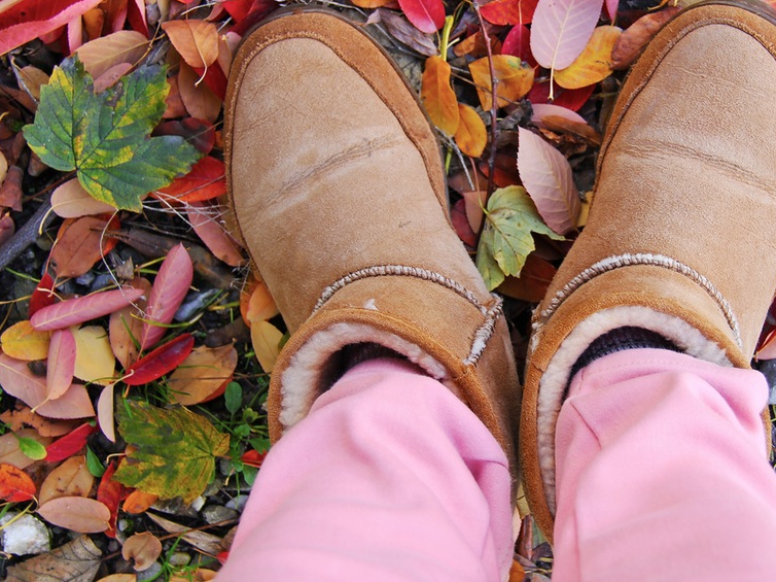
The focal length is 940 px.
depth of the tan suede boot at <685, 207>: 44 cm.
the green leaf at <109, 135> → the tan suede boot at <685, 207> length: 28 cm.
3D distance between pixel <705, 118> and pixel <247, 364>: 27 cm.
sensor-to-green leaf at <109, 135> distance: 45 cm.
